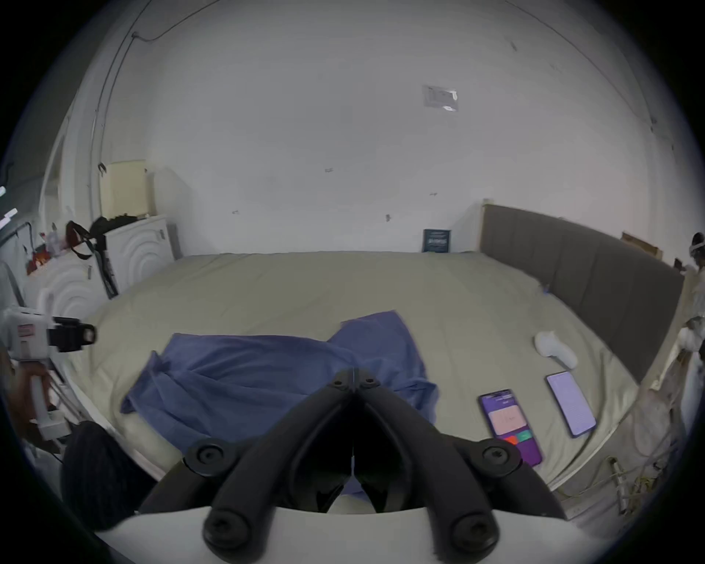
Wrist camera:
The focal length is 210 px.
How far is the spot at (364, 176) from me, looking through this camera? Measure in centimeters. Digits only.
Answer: 109.0
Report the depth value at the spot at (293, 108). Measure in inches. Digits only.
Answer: 36.4
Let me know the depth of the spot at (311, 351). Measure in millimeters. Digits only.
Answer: 417
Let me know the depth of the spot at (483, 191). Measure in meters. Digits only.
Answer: 1.059
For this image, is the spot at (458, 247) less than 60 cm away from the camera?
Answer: no
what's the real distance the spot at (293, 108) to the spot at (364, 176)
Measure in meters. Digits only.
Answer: 0.627
